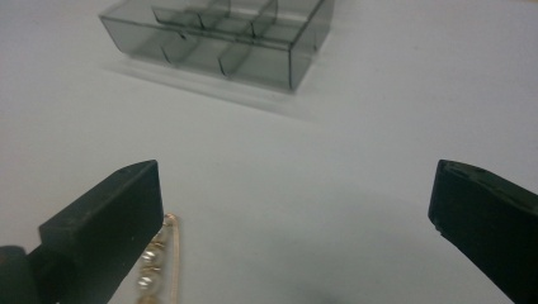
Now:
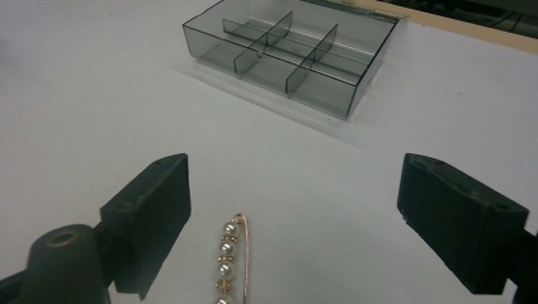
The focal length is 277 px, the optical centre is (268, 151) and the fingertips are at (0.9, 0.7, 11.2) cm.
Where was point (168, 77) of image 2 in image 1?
[98, 78]
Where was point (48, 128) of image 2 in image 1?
out of view
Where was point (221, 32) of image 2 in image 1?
[153, 22]
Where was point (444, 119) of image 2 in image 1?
[400, 77]
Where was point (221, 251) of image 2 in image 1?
[143, 260]
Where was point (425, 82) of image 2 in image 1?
[377, 42]
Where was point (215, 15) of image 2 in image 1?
[143, 5]
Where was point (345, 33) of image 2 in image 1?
[287, 5]
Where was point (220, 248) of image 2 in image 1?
[142, 258]
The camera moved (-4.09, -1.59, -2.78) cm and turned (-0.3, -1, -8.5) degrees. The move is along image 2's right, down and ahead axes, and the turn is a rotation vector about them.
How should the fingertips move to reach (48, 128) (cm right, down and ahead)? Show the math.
Match in image 1: out of view, so can't triangulate
Depth ≈ 24.6 cm
Right of the camera ≈ -19.7 cm
Down from the camera ≈ -2.1 cm
Offset = (right, down, depth) − fingertips = (-19.7, -2.1, 24.6) − (0.9, 0.7, 11.2) = (-20.6, -2.8, 13.4) cm
Would the fingertips close on that exact spot? no
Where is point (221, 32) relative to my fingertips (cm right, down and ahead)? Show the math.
Match in image 1: (153, 22)
Lens distortion: small
Without the rotation = (153, 22) rotated by (0.3, 1, 8.5) degrees = (179, 6)
Shift in x = 179 − 221 = -42 px
Pixels from centre = 179 − 268 = -89 px
Depth = (focal length × move right − pixels from centre × move ahead) ÷ shift = (277 × (-4.09) − (-89) × (-2.78)) ÷ (-42) = (-1132.93 − 247.42) ÷ (-42) = -1380.35 ÷ (-42) = 32.9 cm
Right of the camera ≈ -5.6 cm
Down from the camera ≈ -14.3 cm
Offset = (right, down, depth) − fingertips = (-5.6, -14.3, 32.9) − (0.9, 0.7, 11.2) = (-6.5, -15.0, 21.7) cm
Would the fingertips close on that exact spot? no
